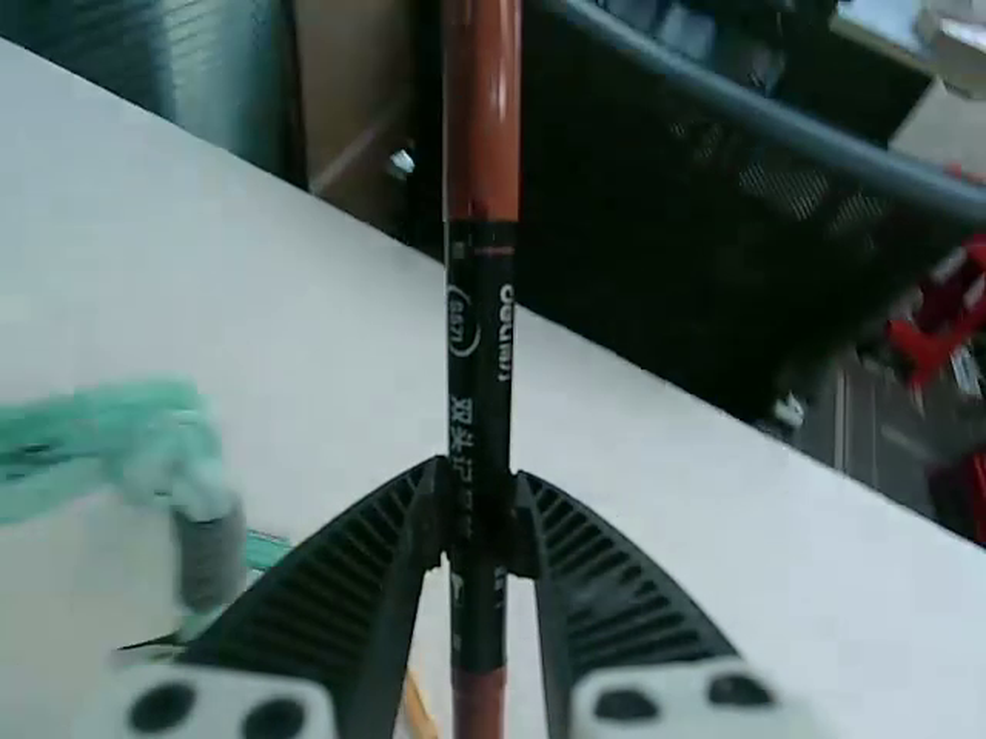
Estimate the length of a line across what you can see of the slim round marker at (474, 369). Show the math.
Physical span ≈ 1.2 cm
Opposite edges: (447, 369), (512, 369)
Span in the image = 512 − 447 = 65 px
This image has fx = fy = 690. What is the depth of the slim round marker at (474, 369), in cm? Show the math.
Distance from the camera = focal length × physical span / span in the image = 690 × 1.2 / 65 = 12.7 cm
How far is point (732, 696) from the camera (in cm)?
7.7
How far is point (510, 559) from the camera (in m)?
0.130
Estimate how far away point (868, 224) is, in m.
0.477
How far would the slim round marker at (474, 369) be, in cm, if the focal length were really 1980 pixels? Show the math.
Distance from the camera = focal length × physical span / span in the image = 1980 × 1.2 / 65 = 36.6 cm
